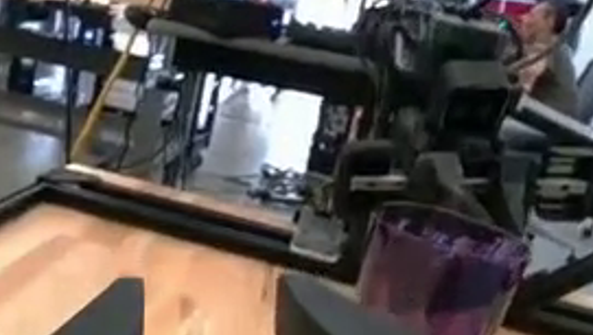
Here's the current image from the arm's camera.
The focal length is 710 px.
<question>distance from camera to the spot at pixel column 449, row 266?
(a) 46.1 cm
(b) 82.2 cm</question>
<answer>(a) 46.1 cm</answer>
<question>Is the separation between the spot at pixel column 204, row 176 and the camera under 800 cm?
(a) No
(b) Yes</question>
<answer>(b) Yes</answer>
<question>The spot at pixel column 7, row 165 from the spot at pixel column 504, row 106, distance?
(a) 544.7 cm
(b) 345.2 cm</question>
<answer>(b) 345.2 cm</answer>
